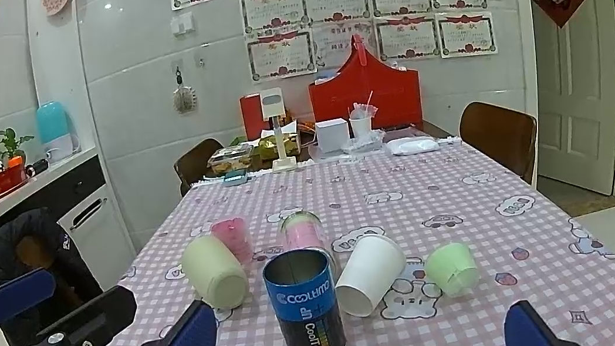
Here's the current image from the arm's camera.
### In the camera image, is it false that the small pink cup seen at (x=231, y=232) isn't on the white paper cup seen at (x=378, y=261)'s right?
no

### If someone named the wrong side of the small green cup seen at (x=449, y=266) for the small pink cup seen at (x=231, y=232) from the camera's view, which side would the error say: left or right?
right

